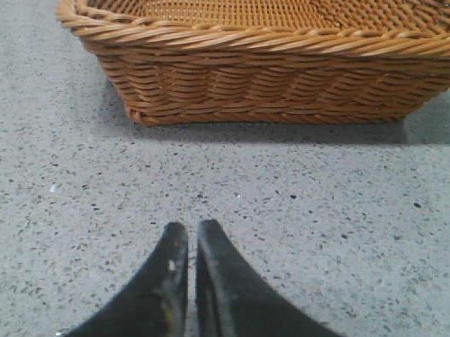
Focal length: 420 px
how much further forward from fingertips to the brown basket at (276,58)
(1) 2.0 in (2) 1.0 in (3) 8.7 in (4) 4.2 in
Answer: (4)
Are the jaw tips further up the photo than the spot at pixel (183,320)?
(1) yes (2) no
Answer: (1)
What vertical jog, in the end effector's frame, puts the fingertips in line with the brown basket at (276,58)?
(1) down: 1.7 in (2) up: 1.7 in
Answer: (2)
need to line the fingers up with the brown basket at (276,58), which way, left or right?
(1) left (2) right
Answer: (2)
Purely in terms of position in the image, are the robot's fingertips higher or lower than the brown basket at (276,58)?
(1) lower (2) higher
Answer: (1)
